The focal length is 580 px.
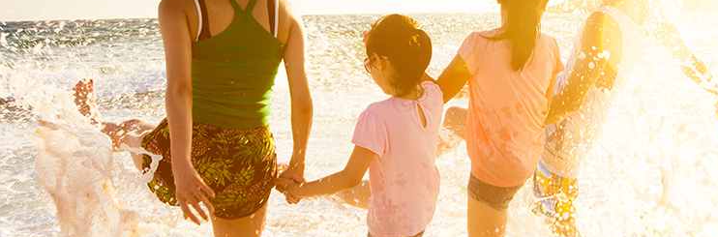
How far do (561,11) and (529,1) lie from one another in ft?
3.46

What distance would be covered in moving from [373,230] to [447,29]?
114 ft

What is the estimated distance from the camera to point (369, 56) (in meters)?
2.26

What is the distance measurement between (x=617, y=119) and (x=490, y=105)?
4.46 ft

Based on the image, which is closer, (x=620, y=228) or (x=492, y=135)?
(x=492, y=135)

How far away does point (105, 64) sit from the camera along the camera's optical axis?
790 inches

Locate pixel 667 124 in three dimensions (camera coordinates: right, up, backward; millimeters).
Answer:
(1897, -39, -3367)

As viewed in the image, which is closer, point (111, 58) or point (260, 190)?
point (260, 190)

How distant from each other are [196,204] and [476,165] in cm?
117

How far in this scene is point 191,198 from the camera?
2164 mm

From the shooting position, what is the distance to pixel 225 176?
235cm

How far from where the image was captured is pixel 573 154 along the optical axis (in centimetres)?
280

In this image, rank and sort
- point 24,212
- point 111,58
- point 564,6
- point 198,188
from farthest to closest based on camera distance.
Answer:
1. point 111,58
2. point 24,212
3. point 564,6
4. point 198,188

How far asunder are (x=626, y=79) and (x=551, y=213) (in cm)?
80

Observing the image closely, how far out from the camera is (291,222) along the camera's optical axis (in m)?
4.82

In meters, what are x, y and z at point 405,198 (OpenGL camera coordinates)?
(0.19, -0.32, -2.32)

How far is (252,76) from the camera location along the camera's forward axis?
2267 mm

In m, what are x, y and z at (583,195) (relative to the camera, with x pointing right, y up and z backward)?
(1.95, -0.67, -4.85)

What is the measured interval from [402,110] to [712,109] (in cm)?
224

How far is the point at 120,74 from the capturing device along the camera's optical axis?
1760cm

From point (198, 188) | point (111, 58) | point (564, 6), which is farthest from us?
point (111, 58)

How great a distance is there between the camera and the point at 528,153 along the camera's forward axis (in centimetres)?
252

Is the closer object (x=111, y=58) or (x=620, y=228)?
(x=620, y=228)
